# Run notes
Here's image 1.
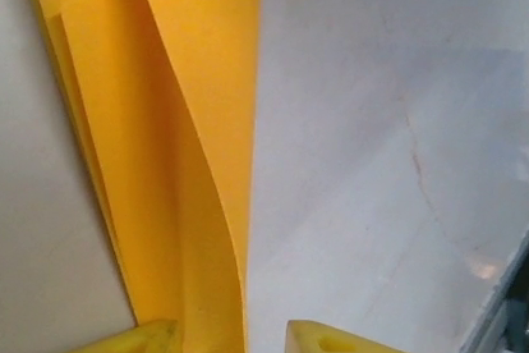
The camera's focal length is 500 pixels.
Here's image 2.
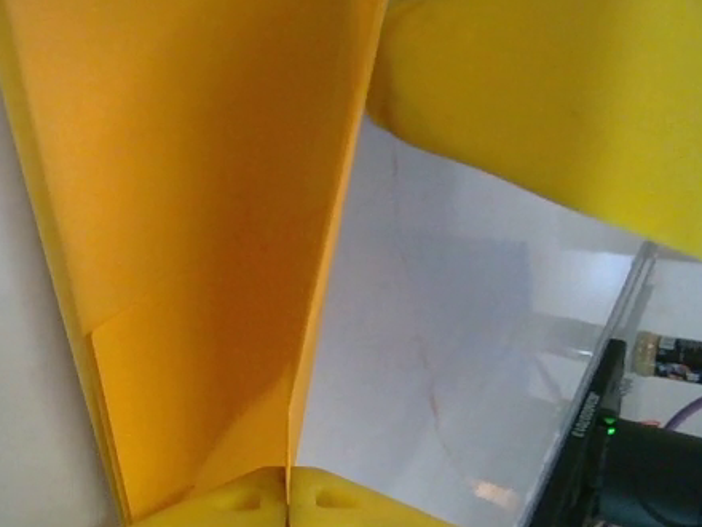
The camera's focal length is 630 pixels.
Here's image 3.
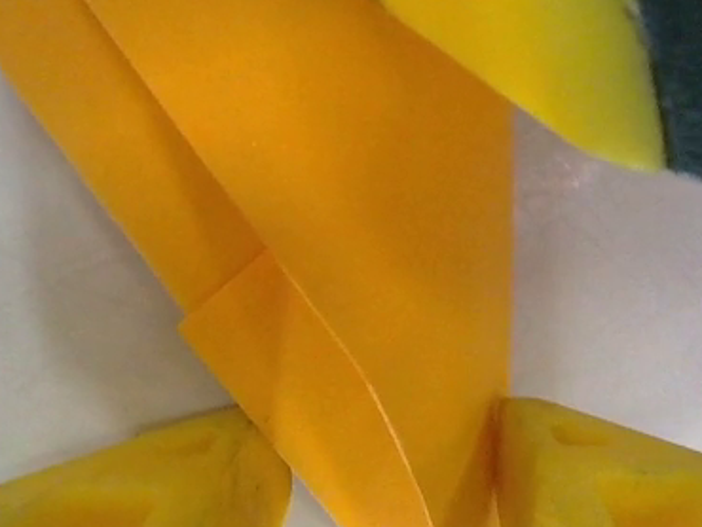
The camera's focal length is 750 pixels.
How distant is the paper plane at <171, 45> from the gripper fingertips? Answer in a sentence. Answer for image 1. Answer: The paper plane at <171, 45> is located 56 mm from the end effector's fingertips.
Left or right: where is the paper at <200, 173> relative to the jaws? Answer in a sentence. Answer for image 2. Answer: The paper at <200, 173> lies to the gripper's left.
